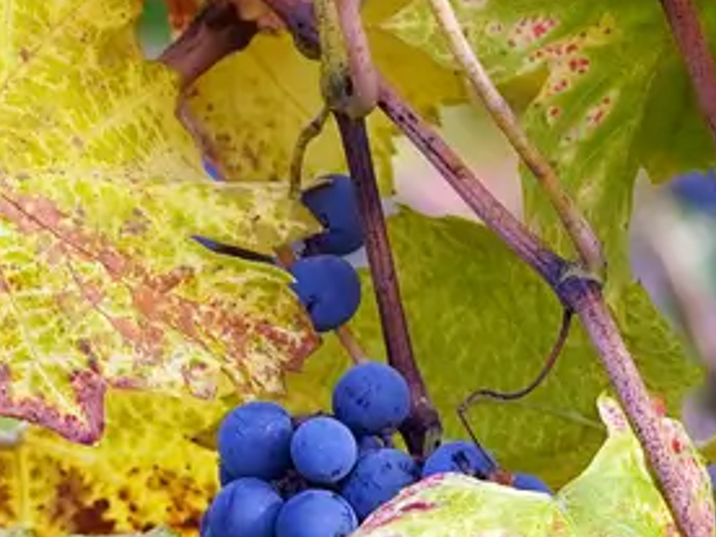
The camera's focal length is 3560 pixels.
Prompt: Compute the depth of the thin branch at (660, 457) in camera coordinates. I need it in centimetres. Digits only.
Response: 54.6

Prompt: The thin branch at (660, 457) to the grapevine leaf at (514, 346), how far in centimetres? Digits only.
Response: 11.6

